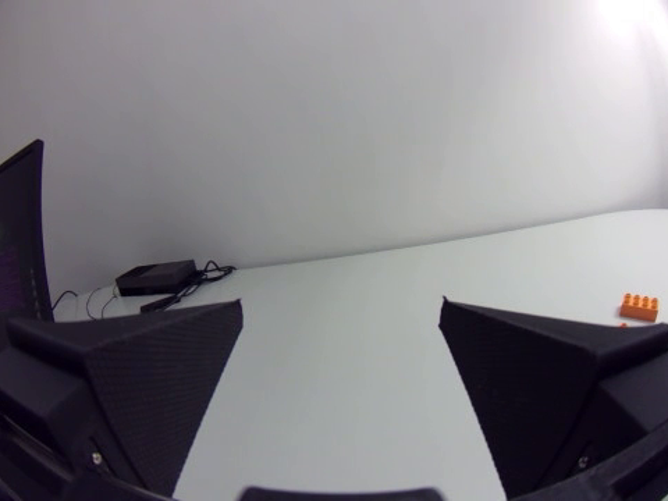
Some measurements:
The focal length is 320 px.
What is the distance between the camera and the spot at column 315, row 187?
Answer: approximately 30.4 inches
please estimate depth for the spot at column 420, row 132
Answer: approximately 27.6 inches
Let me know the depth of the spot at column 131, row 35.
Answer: approximately 25.9 inches
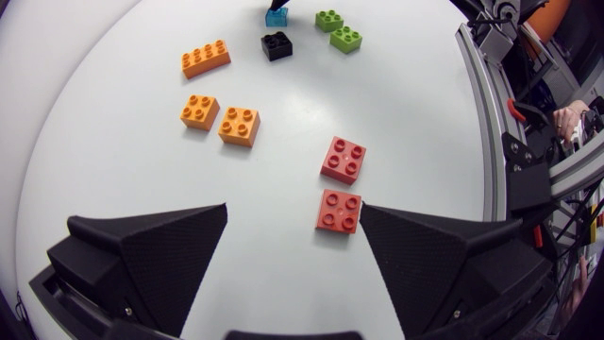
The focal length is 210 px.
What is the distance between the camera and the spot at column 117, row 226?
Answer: approximately 1.8 inches
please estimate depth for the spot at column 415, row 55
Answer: approximately 10.3 inches
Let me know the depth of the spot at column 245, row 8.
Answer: approximately 12.4 inches
